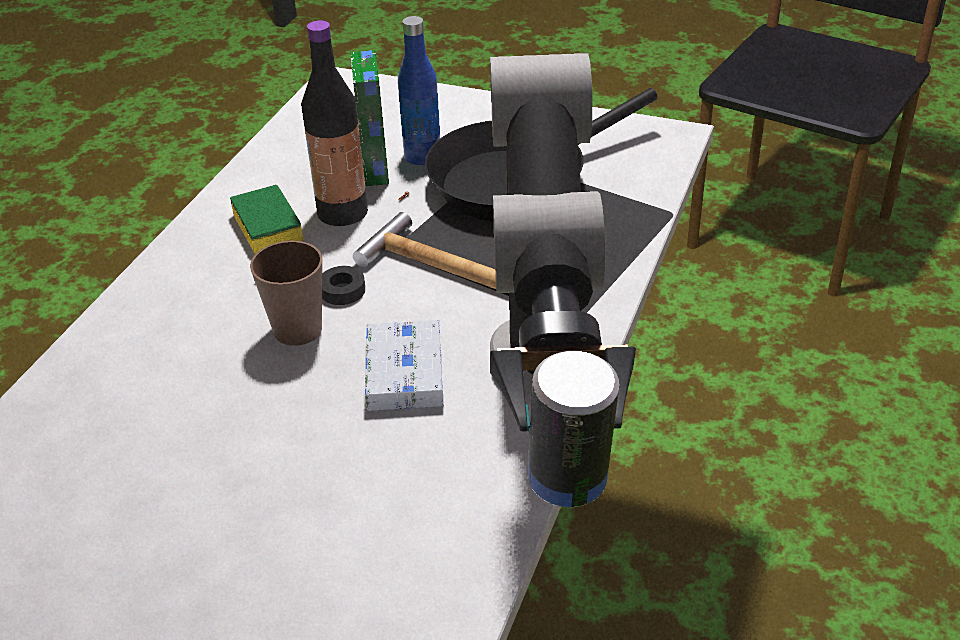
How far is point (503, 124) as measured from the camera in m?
1.162

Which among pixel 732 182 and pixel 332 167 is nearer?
pixel 332 167

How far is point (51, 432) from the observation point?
4.644ft

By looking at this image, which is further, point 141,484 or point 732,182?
point 732,182

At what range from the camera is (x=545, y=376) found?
89.0 centimetres

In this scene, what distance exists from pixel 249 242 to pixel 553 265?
77.8 cm

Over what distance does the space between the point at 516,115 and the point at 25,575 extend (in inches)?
28.04

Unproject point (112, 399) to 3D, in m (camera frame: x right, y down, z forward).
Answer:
(-0.458, 0.099, 1.457)

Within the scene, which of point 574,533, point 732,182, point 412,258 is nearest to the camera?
point 412,258

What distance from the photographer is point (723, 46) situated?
3.887 meters

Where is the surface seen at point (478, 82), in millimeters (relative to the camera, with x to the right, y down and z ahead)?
(-5, -762, 3753)

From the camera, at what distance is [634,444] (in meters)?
2.511

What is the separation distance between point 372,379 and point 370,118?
47.9 centimetres

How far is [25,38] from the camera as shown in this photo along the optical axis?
4099mm

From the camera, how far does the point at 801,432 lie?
2522 mm

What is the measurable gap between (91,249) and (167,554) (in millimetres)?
2030

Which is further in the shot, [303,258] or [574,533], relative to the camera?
[574,533]

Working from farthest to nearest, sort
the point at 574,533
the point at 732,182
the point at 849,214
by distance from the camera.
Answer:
the point at 732,182
the point at 849,214
the point at 574,533

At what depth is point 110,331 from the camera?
1.558 m

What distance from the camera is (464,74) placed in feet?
12.456

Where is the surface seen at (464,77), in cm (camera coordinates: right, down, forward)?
(-5.0, -78.4, 378.1)

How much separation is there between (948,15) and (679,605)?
2704mm

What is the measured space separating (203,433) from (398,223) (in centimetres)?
44.7
